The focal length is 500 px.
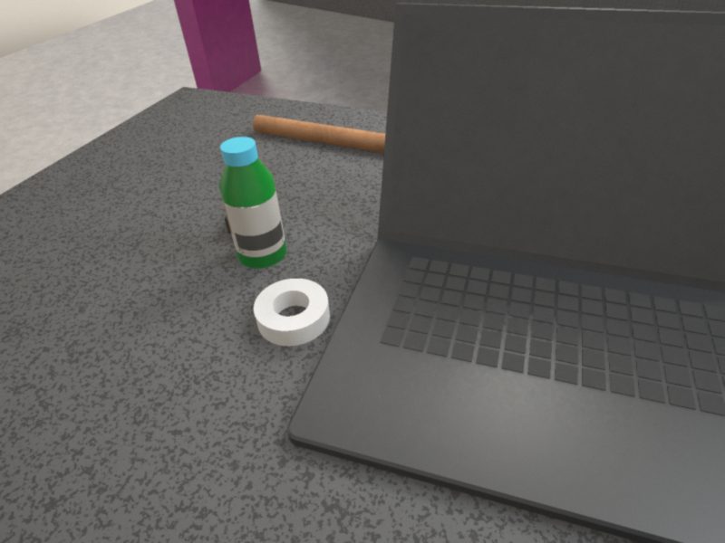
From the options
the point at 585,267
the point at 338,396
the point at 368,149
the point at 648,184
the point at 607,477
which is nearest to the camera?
the point at 607,477

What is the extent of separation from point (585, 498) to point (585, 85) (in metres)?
0.309

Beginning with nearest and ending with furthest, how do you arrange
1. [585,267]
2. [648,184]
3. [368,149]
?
[648,184] < [585,267] < [368,149]

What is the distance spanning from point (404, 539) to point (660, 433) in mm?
182

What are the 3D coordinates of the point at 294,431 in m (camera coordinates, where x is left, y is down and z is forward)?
(0.047, 0.110, 0.345)

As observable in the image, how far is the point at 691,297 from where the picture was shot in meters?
0.423

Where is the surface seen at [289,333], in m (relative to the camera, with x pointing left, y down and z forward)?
(0.060, 0.051, 0.409)

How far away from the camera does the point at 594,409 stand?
34.7 cm

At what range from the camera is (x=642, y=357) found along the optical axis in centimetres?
37.7

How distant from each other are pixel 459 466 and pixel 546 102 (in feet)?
0.976

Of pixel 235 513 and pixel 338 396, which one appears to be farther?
pixel 338 396

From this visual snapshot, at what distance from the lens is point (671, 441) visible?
32.7 centimetres

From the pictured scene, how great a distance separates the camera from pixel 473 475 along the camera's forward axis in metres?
0.315

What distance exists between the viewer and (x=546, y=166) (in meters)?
0.435

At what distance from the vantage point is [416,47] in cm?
43.4

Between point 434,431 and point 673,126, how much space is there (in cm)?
30.3

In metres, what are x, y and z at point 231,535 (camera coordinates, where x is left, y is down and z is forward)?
(0.080, 0.162, 0.307)

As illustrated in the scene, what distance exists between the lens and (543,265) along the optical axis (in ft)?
1.517

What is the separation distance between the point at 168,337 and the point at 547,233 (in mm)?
348

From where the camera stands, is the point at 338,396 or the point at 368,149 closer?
the point at 338,396

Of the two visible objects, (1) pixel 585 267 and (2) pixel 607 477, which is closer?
(2) pixel 607 477

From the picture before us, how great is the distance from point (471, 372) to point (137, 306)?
30.7 centimetres

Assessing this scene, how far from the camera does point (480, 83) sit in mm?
428
